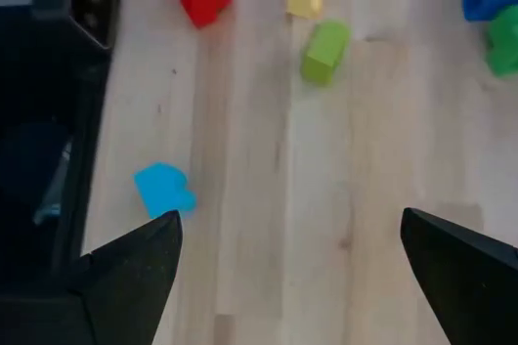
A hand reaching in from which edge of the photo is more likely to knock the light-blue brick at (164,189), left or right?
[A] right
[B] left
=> B
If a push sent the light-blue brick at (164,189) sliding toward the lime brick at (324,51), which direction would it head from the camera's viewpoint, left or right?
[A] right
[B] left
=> A
